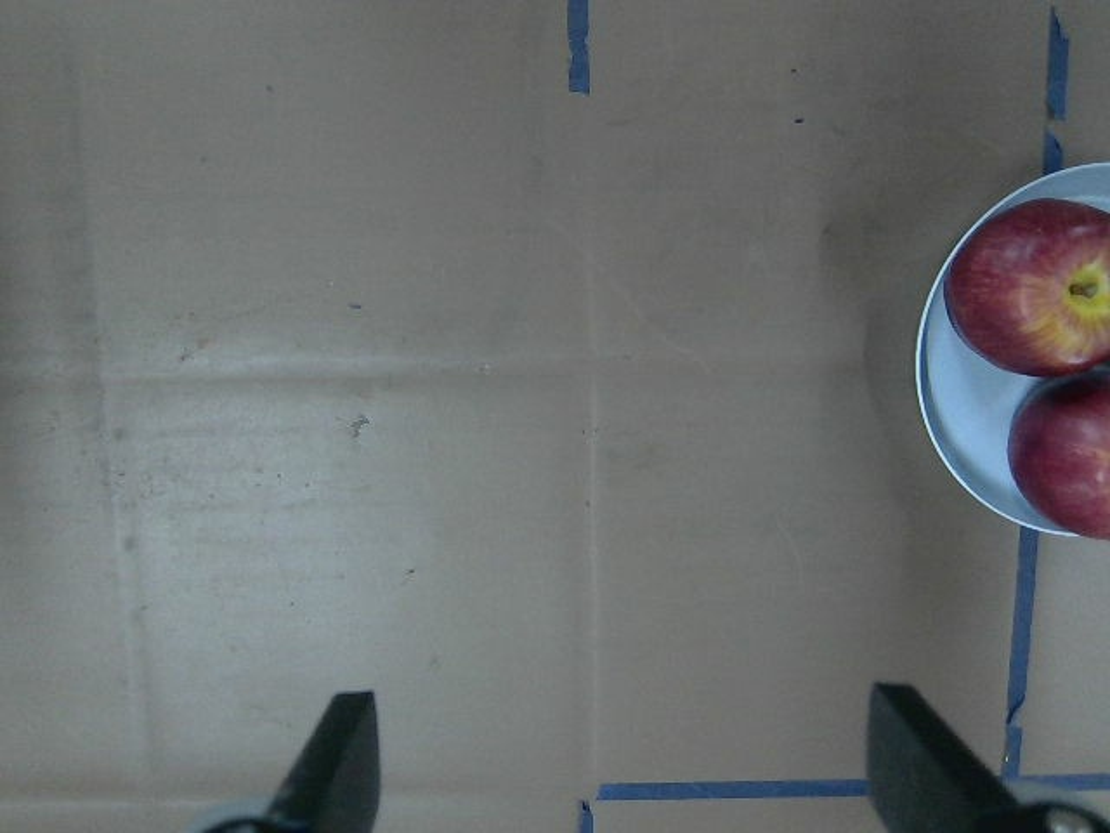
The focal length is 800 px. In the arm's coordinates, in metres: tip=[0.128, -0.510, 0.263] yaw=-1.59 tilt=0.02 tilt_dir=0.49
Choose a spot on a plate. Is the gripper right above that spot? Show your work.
Plate: at (968, 398)
Going straight down, the gripper lands at: (588, 489)
Error right in the picture ≈ 0.193 m
Error up in the picture ≈ 0.045 m
Picture right, in the arm's axes = (cos(yaw), sin(yaw)) = (cos(-1.59), sin(-1.59)) = (-0.019, -1.000)
Picture up, in the arm's axes = (-sin(yaw), cos(yaw)) = (1.000, -0.019)
Move = error right · picture right + error up · picture up = 0.193 · (-0.019, -1.000) + 0.045 · (1.000, -0.019) = (0.041, -0.194) m
New position = tip + move = (0.128, -0.510) + (0.041, -0.194) = (0.169, -0.704) m
Length of the move = √(0.041² + (-0.194)²) = 0.198 m
Lined up (within 0.02 m)? 0.198 ≥ 0.02, so no
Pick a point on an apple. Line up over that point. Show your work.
Apple: at (1027, 285)
Going straight down, the gripper lands at: (588, 489)
Error right in the picture ≈ 0.186 m
Error up in the picture ≈ 0.097 m
Picture right, in the arm's axes = (cos(yaw), sin(yaw)) = (cos(-1.59), sin(-1.59)) = (-0.019, -1.000)
Picture up, in the arm's axes = (-sin(yaw), cos(yaw)) = (1.000, -0.019)
Move = error right · picture right + error up · picture up = 0.186 · (-0.019, -1.000) + 0.097 · (1.000, -0.019) = (0.093, -0.188) m
New position = tip + move = (0.128, -0.510) + (0.093, -0.188) = (0.221, -0.698) m
Length of the move = √(0.093² + (-0.188)²) = 0.210 m
Lined up before moving (within 0.02 m)? 0.210 ≥ 0.02, so no
